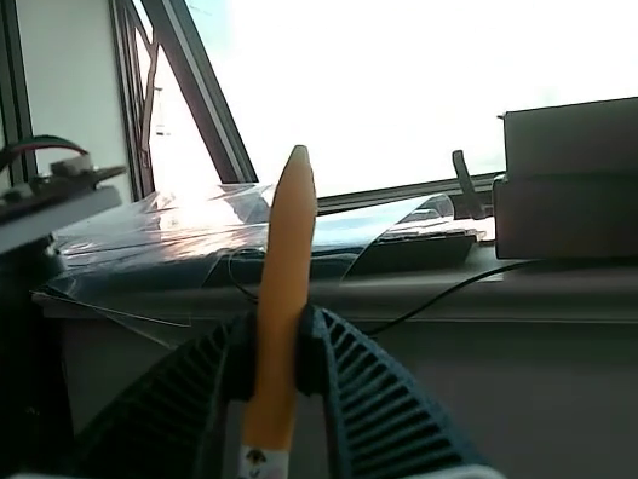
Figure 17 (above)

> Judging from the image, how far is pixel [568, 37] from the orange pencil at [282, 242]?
65.7 centimeters
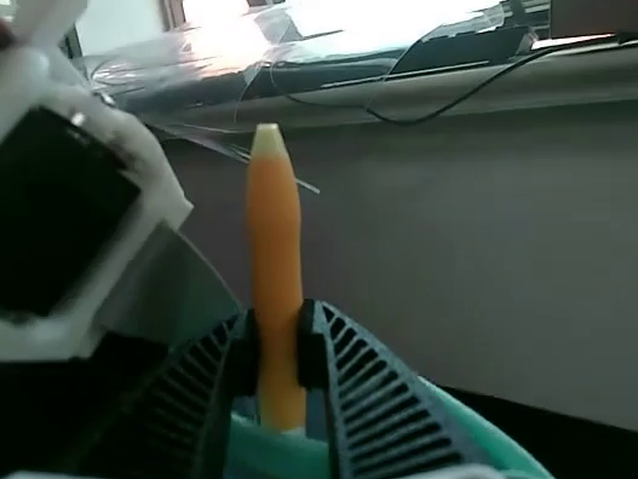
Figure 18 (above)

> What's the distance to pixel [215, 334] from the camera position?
It's 12.5 centimeters away.
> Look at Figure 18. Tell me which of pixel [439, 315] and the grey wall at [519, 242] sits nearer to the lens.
The grey wall at [519, 242] is in front.
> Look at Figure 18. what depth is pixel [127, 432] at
Roughly 9.2 centimeters from the viewpoint.
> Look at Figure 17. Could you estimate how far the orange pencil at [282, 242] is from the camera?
13.6 centimeters, roughly.
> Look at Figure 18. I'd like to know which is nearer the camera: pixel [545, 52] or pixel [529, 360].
I'd say pixel [545, 52].
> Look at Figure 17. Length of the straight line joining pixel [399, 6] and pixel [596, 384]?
It comes to 57.6 centimeters.
